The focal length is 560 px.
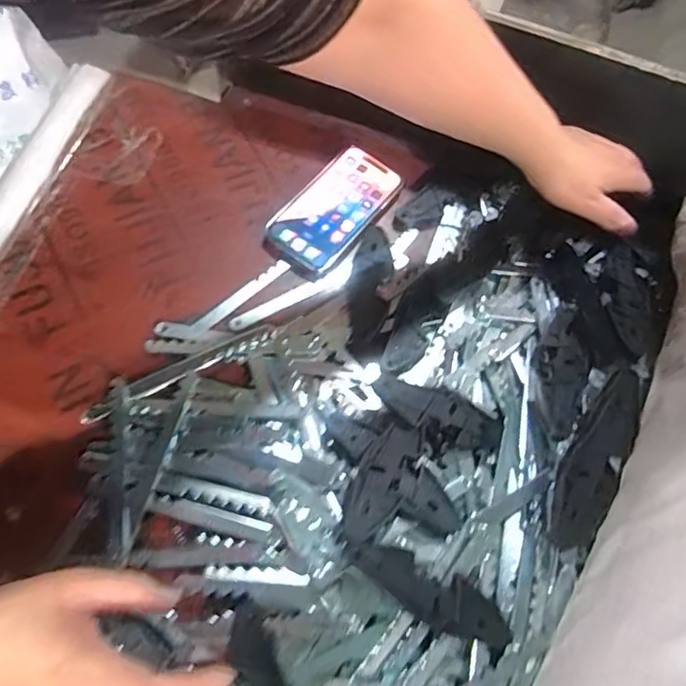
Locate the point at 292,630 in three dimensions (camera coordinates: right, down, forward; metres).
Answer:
(-0.036, 0.204, 0.397)

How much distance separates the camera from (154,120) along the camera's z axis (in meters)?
0.569

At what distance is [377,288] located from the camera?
1.703 ft

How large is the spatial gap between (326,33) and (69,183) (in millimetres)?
355

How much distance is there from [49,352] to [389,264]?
30.7 centimetres

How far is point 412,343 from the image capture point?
1.595ft

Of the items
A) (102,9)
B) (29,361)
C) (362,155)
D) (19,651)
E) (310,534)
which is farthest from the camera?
(362,155)

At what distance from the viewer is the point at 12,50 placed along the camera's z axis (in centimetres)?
105.3

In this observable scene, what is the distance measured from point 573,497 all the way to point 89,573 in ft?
1.083

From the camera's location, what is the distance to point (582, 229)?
56.0 cm

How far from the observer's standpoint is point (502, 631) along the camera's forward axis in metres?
0.389

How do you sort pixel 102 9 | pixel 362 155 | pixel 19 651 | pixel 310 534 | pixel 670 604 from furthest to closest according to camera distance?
pixel 362 155 → pixel 310 534 → pixel 670 604 → pixel 19 651 → pixel 102 9

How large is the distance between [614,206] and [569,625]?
1.097ft

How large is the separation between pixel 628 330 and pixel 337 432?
10.72 inches

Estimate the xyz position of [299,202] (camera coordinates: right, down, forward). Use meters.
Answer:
(-0.041, -0.133, 0.532)

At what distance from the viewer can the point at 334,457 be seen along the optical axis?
1.436 feet

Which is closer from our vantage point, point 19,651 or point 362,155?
point 19,651

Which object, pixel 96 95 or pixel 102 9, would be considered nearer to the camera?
pixel 102 9

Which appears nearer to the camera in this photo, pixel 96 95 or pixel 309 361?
pixel 309 361

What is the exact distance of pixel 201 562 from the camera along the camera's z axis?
0.412 metres

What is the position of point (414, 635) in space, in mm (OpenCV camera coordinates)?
(51, 209, 401)

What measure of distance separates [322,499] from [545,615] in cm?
18.5

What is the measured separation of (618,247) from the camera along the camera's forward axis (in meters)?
0.542
